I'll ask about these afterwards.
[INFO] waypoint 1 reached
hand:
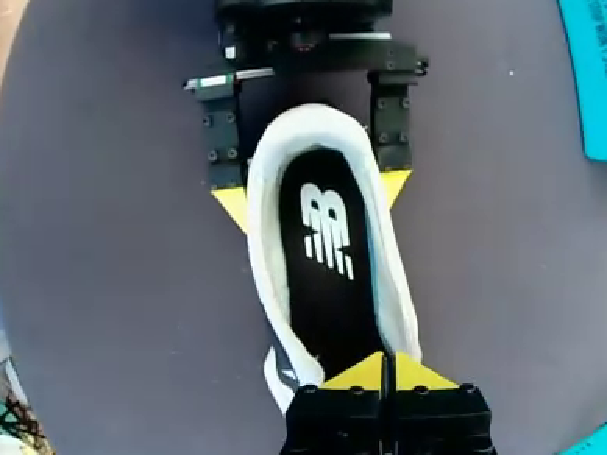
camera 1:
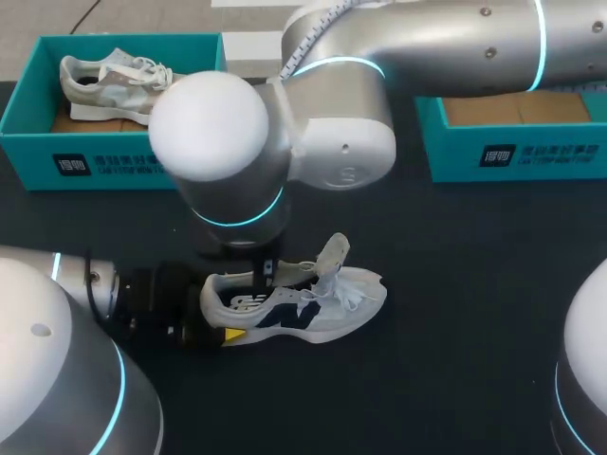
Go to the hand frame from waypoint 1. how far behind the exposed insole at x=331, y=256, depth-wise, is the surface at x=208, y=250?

36 millimeters

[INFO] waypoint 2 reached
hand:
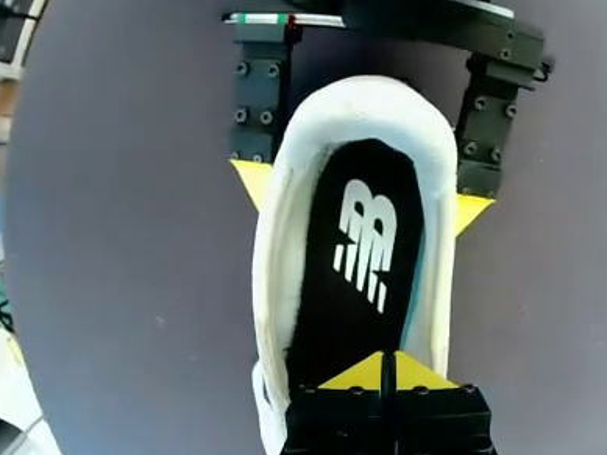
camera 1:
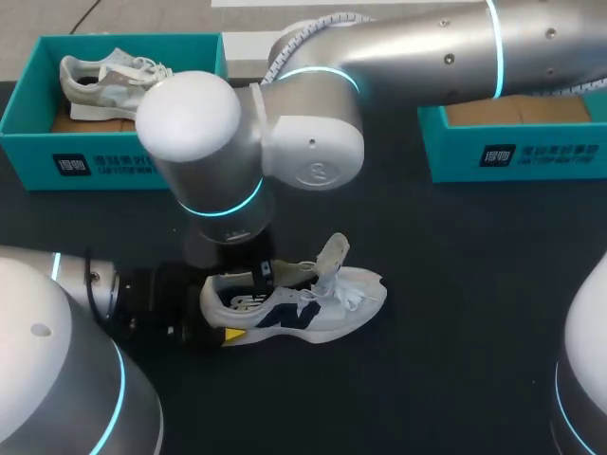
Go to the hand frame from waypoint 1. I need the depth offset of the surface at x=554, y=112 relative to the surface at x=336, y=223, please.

44 millimeters

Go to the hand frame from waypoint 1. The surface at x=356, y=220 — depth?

197 millimeters

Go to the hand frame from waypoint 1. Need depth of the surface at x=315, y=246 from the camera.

205 millimeters

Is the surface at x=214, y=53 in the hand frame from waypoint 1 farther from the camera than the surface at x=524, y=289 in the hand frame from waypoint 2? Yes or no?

yes

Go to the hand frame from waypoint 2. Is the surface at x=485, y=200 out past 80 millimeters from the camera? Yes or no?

yes

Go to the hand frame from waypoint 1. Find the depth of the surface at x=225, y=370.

245 millimeters

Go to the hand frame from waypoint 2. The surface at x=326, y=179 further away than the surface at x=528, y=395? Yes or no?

no

